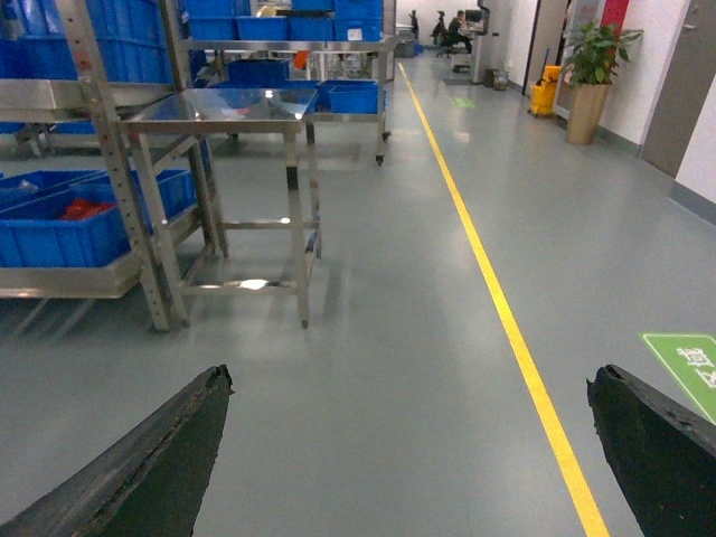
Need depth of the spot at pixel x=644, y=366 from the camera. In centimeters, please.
157.0
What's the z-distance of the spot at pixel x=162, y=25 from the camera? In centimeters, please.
173.9
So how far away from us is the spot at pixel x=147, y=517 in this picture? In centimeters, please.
6.9
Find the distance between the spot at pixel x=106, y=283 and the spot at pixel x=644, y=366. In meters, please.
1.840
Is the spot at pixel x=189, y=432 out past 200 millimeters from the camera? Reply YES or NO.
NO
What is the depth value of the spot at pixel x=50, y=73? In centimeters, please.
154.0
